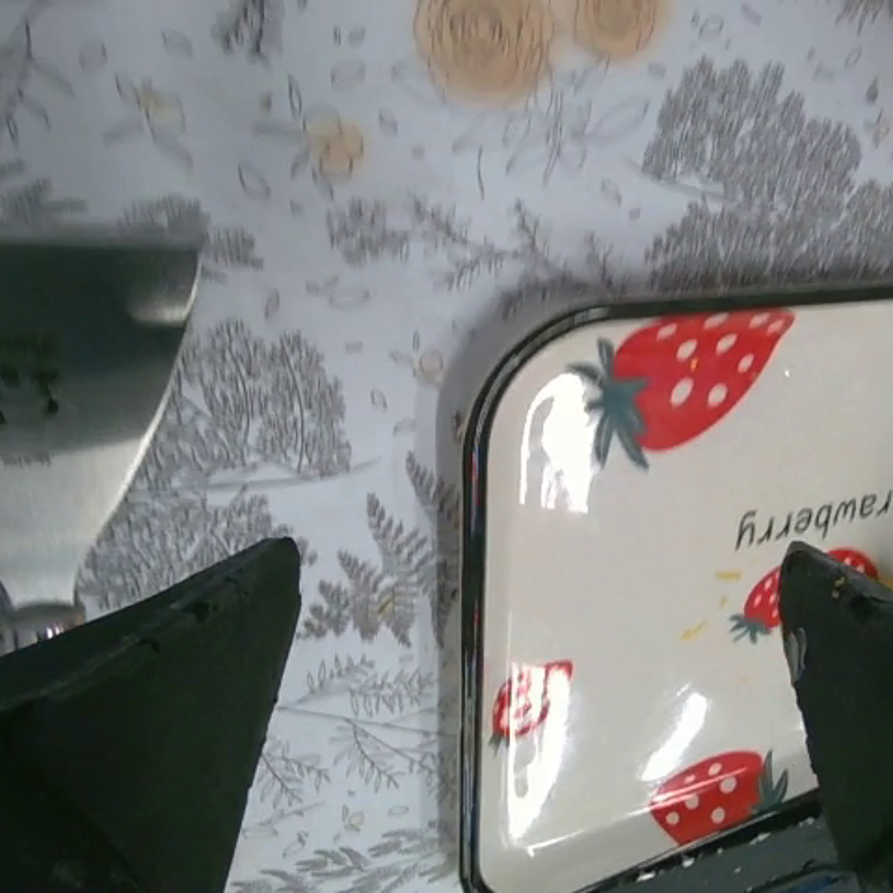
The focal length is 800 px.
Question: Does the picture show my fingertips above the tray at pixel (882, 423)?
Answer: no

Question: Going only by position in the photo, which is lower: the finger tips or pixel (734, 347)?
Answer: the finger tips

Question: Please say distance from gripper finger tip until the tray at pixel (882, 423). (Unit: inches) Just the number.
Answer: 10

